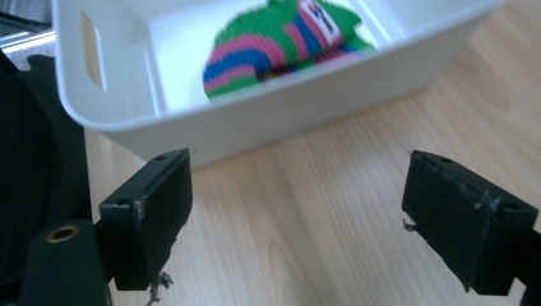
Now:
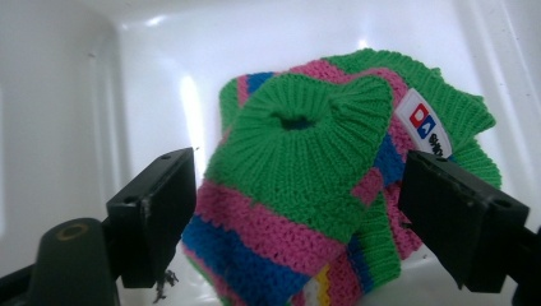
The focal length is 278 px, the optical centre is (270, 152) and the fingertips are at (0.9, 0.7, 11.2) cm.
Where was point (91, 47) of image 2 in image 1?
[134, 36]
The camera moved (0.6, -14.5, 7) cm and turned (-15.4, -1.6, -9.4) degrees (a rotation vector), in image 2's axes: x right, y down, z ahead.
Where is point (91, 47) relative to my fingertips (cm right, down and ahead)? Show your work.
Match in image 1: (134, 36)
Lens distortion: small
Corrected for the turn = (134, 36) rotated by (15.4, 1.6, 9.4) degrees = (151, -88)
Disparity in y = -88 - 47 = -135 px
Pixels from centre = -88 - 152 = -240 px
Depth = (focal length × move down - pixels from centre × move ahead) / disparity = (278 × (-14.5) - (-240) × 7) / (-135) = (-4031 - (-1680)) / (-135) = -2351 / (-135) = 17.4 cm
Right of the camera = (x - centre x) × depth / focal length = (91 - 270) × 17.4 / 278 = -11.2 cm
Down from the camera = (y - centre y) × depth / focal length = (47 - 152) × 17.4 / 278 = -6.6 cm
From the fingertips = (right, down, depth) - fingertips = (-11.2, -6.6, 17.4) - (0.9, 0.7, 11.2) = (-12.1, -7.3, 6.2) cm
Between the fingers? no
